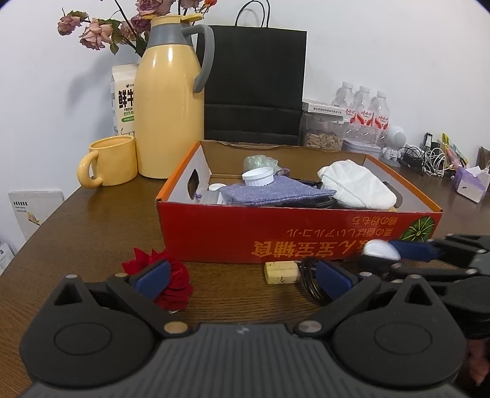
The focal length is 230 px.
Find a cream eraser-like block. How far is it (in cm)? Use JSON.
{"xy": [278, 272], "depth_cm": 20.4}
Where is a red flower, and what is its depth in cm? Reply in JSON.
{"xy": [174, 299], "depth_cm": 15.0}
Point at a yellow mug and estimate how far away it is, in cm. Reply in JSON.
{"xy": [111, 156], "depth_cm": 35.1}
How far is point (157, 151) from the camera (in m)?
0.38
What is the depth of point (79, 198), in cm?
33.0
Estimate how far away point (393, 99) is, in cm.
58.2
